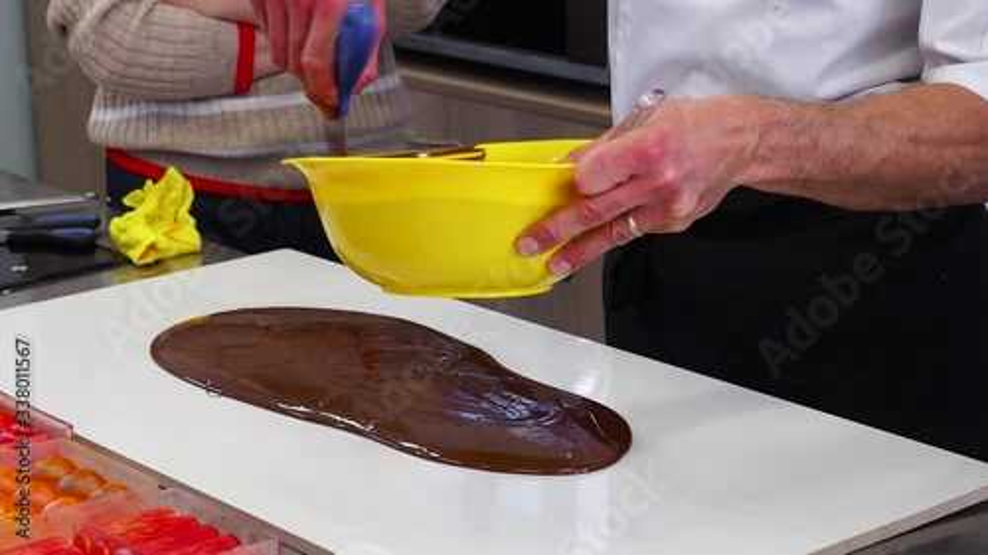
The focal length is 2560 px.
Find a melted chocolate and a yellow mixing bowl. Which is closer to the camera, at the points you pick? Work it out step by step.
Melted chocolate: pixel (396, 388), depth ≈ 187.0 cm
Yellow mixing bowl: pixel (443, 218), depth ≈ 168.7 cm
Depths: 168.7 < 187.0
Answer: yellow mixing bowl
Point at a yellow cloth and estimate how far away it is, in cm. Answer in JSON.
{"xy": [157, 222], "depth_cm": 218.7}
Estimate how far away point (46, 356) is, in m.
1.937
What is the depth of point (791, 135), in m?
1.752
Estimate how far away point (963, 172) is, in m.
1.842
